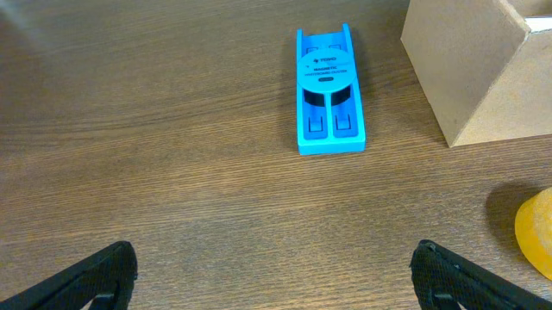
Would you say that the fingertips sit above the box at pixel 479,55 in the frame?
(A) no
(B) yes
(A) no
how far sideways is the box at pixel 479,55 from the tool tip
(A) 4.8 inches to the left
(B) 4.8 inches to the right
(B) 4.8 inches to the right
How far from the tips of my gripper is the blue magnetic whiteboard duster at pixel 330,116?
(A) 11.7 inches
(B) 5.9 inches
(B) 5.9 inches
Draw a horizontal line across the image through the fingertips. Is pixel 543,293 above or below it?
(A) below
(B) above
(A) below
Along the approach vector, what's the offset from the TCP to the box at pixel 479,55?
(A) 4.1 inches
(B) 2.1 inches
(A) 4.1 inches
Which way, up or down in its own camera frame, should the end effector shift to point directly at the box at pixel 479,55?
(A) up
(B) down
(A) up
